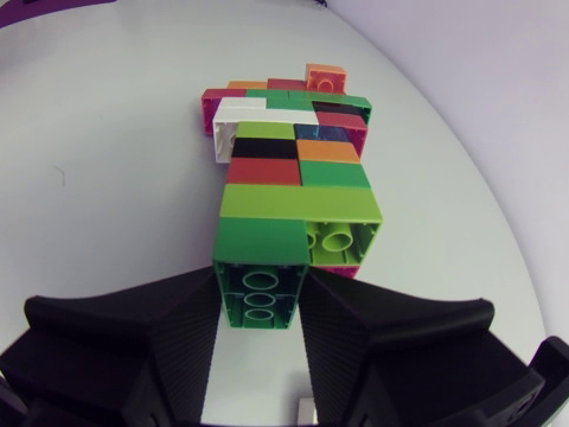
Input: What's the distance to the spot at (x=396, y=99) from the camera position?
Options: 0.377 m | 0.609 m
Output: 0.377 m
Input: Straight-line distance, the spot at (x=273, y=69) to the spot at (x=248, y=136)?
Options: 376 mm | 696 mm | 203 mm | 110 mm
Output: 203 mm
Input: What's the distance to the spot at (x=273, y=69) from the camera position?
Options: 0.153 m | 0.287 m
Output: 0.287 m
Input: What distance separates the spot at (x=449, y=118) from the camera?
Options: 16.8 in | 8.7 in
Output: 16.8 in
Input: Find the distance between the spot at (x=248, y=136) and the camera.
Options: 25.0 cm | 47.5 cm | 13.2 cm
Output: 13.2 cm
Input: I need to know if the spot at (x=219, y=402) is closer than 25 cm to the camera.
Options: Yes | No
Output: Yes
